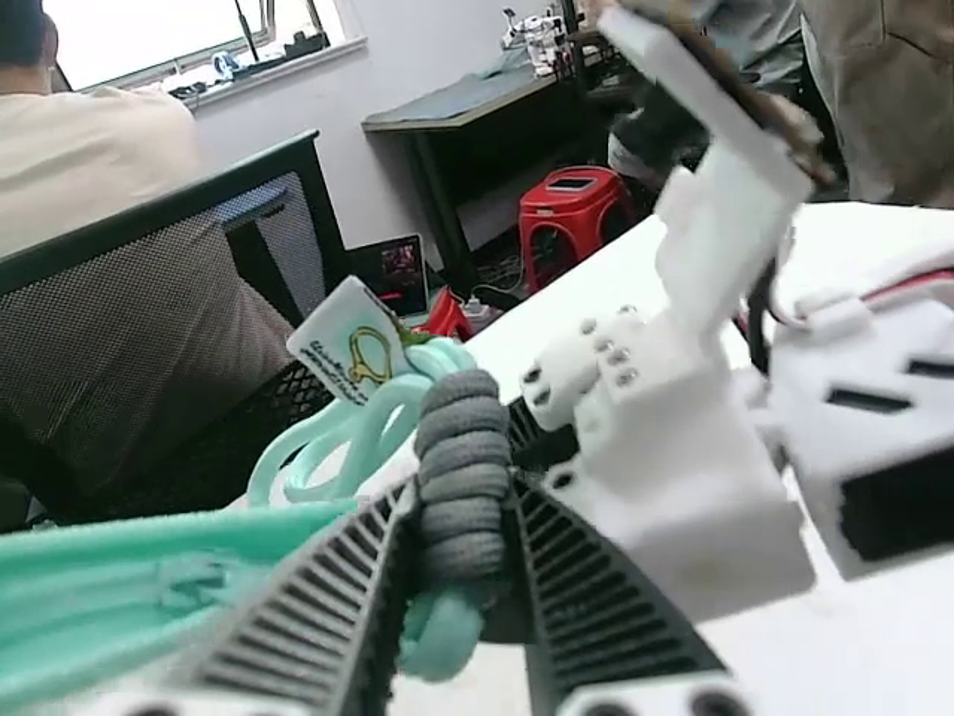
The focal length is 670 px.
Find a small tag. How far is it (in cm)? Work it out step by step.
Pixel: (349, 343)
Edge pixels: (317, 309), (388, 379)
Size in the image = sqrt((388 - 317)**2 + (379 - 309)**2) = 100 px
Physical size ~ 2.3 cm
Distance from the camera = focal length * physical size / size in the image = 670 * 2.3 / 100 = 15.4 cm
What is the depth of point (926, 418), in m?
0.12
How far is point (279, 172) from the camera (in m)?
0.78
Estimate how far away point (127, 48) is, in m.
2.03
